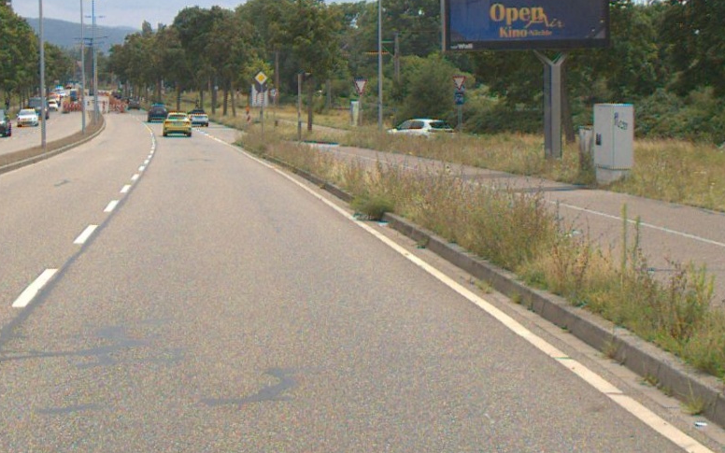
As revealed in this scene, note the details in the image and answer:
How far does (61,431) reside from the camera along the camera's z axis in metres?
7.16

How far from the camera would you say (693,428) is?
7.76 meters

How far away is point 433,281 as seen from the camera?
1391 centimetres

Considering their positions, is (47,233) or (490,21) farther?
(490,21)

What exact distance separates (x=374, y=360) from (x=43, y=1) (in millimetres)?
51207

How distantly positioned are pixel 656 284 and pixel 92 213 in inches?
476

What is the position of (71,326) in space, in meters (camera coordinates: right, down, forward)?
(-2.05, 0.67, 10.56)

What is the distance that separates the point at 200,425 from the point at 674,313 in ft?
12.5

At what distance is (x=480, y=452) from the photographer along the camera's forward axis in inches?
278

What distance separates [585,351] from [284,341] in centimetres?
195

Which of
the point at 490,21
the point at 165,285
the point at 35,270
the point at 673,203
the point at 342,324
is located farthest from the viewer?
the point at 490,21

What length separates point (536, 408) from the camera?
811 centimetres

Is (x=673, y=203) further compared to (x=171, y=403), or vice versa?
(x=673, y=203)

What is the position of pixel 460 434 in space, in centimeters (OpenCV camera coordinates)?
(46, 94, 733)

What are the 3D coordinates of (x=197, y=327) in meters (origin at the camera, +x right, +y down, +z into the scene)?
(-1.16, 0.68, 10.67)

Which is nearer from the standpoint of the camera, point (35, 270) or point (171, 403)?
point (171, 403)

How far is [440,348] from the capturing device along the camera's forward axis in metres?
9.96

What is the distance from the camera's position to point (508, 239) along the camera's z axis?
1436cm

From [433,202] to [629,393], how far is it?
10.4 meters

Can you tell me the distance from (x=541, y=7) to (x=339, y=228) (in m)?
15.7

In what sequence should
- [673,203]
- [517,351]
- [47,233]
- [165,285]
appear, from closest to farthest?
[517,351]
[165,285]
[47,233]
[673,203]

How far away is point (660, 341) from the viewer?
959cm

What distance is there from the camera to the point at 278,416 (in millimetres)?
7723
